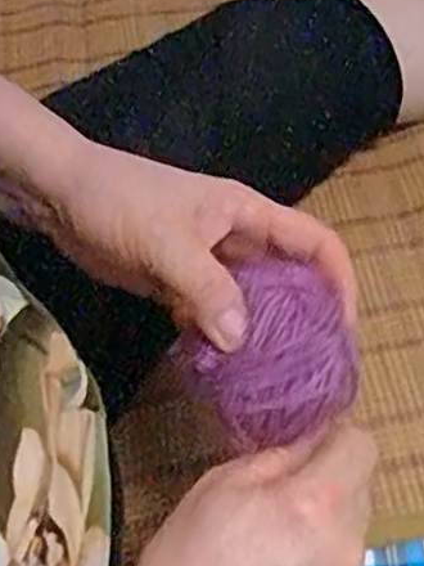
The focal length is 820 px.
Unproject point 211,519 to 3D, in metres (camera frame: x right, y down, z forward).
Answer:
(0.000, 0.088, 0.316)

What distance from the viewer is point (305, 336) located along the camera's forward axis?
1.068 feet

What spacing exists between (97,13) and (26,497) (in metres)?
0.525

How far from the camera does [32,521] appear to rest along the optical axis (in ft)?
1.126

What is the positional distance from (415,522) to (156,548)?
207 mm

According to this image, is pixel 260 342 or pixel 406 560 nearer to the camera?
pixel 260 342

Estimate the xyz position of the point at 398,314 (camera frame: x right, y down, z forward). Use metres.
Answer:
(0.124, 0.021, 0.546)

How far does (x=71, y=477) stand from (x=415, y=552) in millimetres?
204

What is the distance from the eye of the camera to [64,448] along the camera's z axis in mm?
383

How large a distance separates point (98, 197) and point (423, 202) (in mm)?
326

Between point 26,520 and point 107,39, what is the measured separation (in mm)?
505

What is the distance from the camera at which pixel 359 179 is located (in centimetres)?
60.9

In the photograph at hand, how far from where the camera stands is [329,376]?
325 millimetres

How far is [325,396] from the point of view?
12.79 inches

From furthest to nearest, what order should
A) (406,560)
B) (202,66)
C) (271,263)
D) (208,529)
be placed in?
(202,66) > (406,560) > (271,263) > (208,529)

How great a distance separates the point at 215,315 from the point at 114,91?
281 mm

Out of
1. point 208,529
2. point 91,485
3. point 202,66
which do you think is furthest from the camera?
point 202,66

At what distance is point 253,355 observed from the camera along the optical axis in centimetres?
32.3

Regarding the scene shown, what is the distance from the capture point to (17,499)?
0.332m

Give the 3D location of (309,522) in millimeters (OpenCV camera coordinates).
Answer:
(36, 88, 310)

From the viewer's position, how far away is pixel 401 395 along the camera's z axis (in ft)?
1.663

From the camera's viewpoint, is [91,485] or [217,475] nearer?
[217,475]

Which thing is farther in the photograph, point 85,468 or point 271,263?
point 85,468
